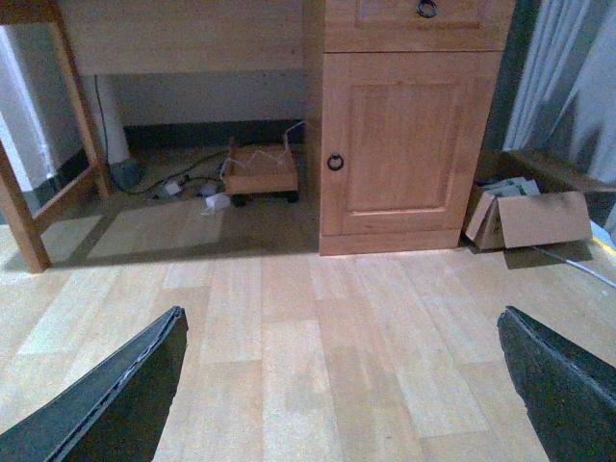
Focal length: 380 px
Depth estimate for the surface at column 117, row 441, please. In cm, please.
That's 7.1 centimeters.
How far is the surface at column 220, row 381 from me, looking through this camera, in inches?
It's about 28.8 inches away.
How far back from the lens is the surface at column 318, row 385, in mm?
Depth: 722 millimeters.
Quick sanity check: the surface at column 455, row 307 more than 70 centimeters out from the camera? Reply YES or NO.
YES.
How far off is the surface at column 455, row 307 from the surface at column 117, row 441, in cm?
Close to 91.8 centimeters.
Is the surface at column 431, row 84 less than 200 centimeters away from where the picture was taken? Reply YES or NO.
YES.
